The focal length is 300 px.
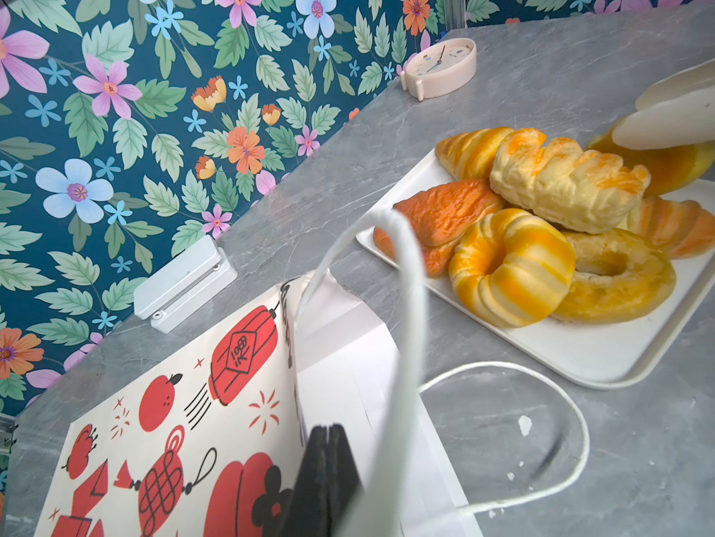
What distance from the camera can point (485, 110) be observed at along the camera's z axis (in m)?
0.497

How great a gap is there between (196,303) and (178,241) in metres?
0.165

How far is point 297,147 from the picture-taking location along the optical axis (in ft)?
2.033

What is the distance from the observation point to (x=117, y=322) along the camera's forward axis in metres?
0.509

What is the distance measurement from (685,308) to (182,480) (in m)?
0.399

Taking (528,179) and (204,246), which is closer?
(528,179)

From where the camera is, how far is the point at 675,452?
20.9 cm

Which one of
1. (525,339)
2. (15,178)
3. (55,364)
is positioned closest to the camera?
(525,339)

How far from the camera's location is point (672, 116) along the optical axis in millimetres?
229

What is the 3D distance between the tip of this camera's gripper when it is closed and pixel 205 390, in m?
0.214

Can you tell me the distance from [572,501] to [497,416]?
0.194 feet

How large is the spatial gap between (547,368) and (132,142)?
0.596 metres

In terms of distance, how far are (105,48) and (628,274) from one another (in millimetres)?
639

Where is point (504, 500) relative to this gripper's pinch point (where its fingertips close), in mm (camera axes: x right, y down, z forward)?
(111, 99, 123)

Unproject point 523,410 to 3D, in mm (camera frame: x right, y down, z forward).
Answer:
(128, 103, 244)

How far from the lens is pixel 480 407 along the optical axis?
0.254 m

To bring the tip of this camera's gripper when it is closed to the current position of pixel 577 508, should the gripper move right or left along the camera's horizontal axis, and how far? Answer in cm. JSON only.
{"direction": "right", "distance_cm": 15.0}

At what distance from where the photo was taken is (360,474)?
10.7 cm

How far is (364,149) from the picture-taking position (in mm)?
554

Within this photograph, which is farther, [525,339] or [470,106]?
[470,106]

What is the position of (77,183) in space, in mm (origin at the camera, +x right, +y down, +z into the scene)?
(-418, -119, 411)

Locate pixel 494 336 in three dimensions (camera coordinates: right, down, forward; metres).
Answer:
(0.123, 0.058, 0.284)

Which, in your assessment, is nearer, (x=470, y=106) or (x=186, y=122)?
(x=186, y=122)

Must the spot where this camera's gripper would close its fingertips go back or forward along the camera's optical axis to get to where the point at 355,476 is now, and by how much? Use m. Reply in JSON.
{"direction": "back", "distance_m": 0.022}

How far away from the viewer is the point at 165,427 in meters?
0.251

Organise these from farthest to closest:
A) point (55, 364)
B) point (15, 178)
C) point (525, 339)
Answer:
point (55, 364) > point (15, 178) > point (525, 339)

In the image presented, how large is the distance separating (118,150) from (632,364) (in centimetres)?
64.6
